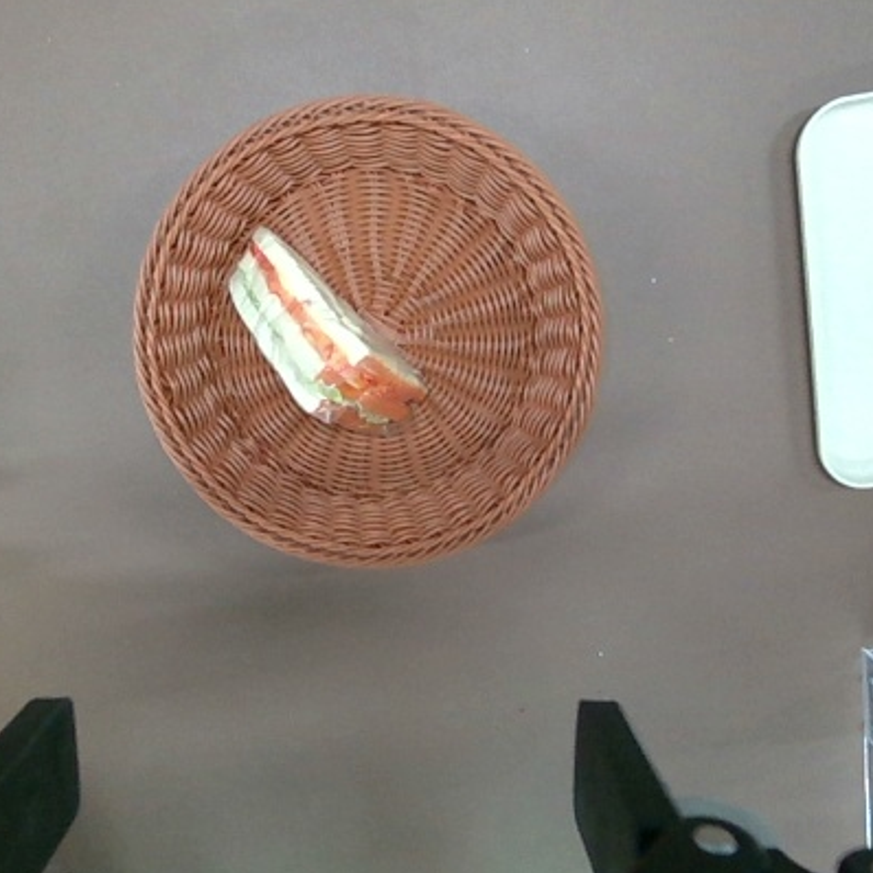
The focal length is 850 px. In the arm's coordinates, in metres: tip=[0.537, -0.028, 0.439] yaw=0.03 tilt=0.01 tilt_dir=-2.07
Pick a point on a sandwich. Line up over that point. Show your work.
Sandwich: pixel (321, 332)
Where the gripper would land: (376, 420)
Offset right in the picture ≈ -0.029 m
Offset up in the picture ≈ 0.058 m
Picture right, in the arm's axes = (cos(yaw), sin(yaw)) = (cos(0.03), sin(0.03)) = (1.000, 0.030)
Picture up, in the arm's axes = (-sin(yaw), cos(yaw)) = (-0.030, 1.000)
Move = offset right × picture right + offset up × picture up = -0.029 × (1.000, 0.030) + 0.058 × (-0.030, 1.000) = (-0.031, 0.057) m
Goal = tip + move = (0.537, -0.028) + (-0.031, 0.057) = (0.506, 0.029) m
Length of the move = √((-0.031)² + 0.057²) = 0.065 m
Lined up to begin with (within 0.02 m)? 0.065 ≥ 0.02, so no
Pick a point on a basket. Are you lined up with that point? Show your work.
Basket: pixel (534, 455)
Where the gripper would land: (376, 420)
Offset right in the picture ≈ 0.102 m
Offset up in the picture ≈ -0.027 m
Picture right, in the arm's axes = (cos(yaw), sin(yaw)) = (cos(0.03), sin(0.03)) = (1.000, 0.030)
Picture up, in the arm's axes = (-sin(yaw), cos(yaw)) = (-0.030, 1.000)
Move = offset right × picture right + offset up × picture up = 0.102 × (1.000, 0.030) + (-0.027) × (-0.030, 1.000) = (0.103, -0.024) m
Goal = tip + move = (0.537, -0.028) + (0.103, -0.024) = (0.640, -0.052) m
Length of the move = √(0.103² + (-0.024)²) = 0.106 m
Lined up (within 0.02 m)? 0.106 ≥ 0.02, so no
